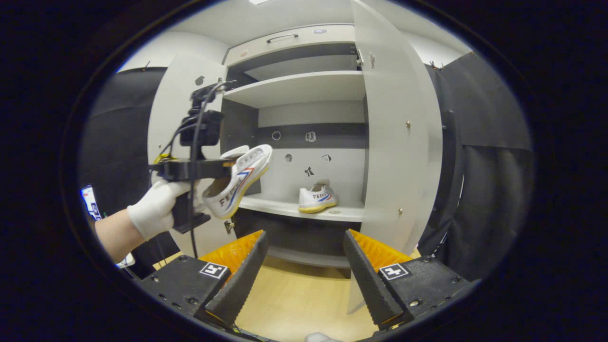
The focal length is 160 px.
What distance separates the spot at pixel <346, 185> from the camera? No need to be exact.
approx. 637 millimeters
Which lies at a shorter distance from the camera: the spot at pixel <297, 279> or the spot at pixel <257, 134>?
the spot at pixel <297, 279>
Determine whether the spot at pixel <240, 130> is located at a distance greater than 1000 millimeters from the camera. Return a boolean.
false
